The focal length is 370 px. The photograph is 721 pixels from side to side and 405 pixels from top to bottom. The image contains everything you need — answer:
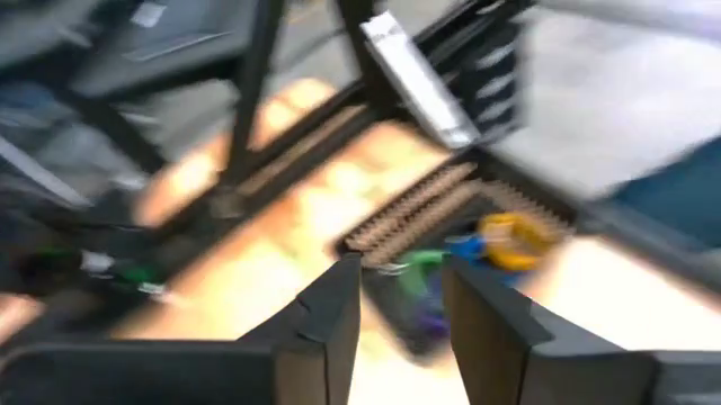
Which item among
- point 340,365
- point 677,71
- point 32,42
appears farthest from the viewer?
point 677,71

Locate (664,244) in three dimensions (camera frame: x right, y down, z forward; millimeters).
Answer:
(200, 26, 240)

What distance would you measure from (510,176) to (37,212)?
0.353 m

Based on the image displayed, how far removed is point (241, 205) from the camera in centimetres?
33.8

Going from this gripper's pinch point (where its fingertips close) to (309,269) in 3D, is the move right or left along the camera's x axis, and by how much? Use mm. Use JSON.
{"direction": "left", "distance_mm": 56}

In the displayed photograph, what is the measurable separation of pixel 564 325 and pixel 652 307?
0.221 meters

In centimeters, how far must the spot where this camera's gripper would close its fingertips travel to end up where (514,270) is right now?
16.9

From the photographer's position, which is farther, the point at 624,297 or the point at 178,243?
the point at 178,243

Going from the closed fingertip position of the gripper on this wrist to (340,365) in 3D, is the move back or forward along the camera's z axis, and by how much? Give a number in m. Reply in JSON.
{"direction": "back", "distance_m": 0.037}

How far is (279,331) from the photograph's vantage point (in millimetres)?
61

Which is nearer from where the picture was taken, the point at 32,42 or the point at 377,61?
the point at 377,61

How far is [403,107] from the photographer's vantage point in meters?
0.386

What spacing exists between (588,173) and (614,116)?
9.65 inches

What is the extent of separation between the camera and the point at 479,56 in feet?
1.409

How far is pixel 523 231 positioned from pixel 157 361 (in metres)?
0.255

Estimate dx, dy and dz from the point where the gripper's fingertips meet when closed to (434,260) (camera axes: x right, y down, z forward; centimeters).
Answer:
(4.2, 2.2, 16.4)

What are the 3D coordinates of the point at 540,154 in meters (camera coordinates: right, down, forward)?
(0.501, -0.145, 1.032)

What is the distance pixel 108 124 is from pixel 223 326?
0.365 meters

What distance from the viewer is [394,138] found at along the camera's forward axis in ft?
1.224

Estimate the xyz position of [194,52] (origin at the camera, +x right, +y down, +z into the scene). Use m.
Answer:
(-0.221, -0.200, 0.471)

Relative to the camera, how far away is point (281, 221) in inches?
13.60

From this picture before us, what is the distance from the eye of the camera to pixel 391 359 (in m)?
0.246

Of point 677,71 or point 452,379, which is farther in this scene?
point 677,71

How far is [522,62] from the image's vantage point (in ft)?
1.571

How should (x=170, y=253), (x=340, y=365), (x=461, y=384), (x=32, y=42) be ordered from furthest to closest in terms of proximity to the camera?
(x=32, y=42), (x=170, y=253), (x=461, y=384), (x=340, y=365)

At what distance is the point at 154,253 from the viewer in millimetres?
334

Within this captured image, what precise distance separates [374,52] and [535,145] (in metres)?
0.868
